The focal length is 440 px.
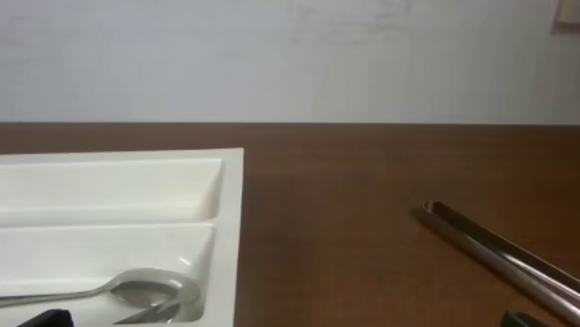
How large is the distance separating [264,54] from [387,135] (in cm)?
19.8

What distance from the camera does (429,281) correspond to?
35.1 centimetres

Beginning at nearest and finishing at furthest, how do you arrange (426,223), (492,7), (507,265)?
(507,265)
(426,223)
(492,7)

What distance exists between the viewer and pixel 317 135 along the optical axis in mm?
598

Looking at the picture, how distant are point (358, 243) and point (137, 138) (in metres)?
0.344

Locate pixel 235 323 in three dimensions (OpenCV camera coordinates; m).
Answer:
(-0.039, 0.114, 0.309)

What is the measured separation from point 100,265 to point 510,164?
18.24 inches

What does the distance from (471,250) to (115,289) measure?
29.1 centimetres

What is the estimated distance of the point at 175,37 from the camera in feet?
1.894

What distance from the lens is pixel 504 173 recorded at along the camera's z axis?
20.12 inches

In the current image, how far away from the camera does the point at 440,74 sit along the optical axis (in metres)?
0.602

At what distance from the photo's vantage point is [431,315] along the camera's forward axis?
31.9 cm

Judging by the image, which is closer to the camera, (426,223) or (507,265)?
(507,265)

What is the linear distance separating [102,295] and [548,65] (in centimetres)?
60.5

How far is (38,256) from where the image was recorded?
33.3 cm

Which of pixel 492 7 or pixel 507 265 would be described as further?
pixel 492 7

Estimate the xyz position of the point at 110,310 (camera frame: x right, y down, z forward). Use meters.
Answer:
(-0.132, 0.107, 0.316)

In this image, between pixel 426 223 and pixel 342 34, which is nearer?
pixel 426 223

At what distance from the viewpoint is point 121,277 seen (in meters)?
0.335

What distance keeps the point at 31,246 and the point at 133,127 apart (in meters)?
0.307

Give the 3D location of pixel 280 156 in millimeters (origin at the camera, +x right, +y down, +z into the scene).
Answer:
(-12, -9, 544)

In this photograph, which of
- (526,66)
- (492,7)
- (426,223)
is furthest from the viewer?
(526,66)

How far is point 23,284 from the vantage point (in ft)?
1.104
